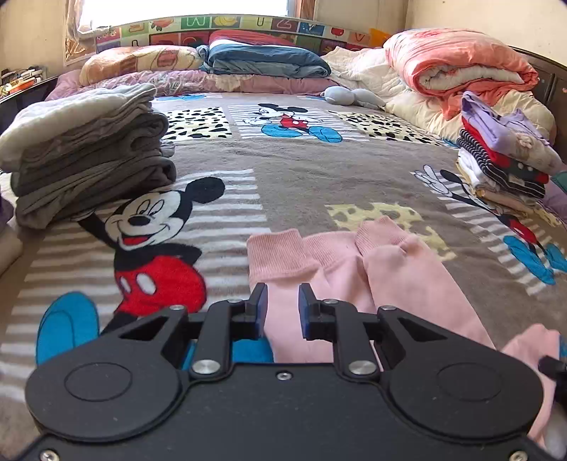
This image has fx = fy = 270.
Guess how far pixel (x=385, y=65) is from the lens.
101.8 centimeters

Which sits closer to the camera, pixel (x=321, y=309) or pixel (x=162, y=109), in this frame?
pixel (x=321, y=309)

What's the range from the camera to pixel (x=315, y=206)?
33.5 centimeters

What's the camera's distance to pixel (x=355, y=150)?
51.6 centimeters

Which is farther out, pixel (x=379, y=16) or pixel (x=483, y=99)?
pixel (x=379, y=16)

I'm wondering how far pixel (x=385, y=65) is from pixel (x=315, y=206).
110.3 centimeters

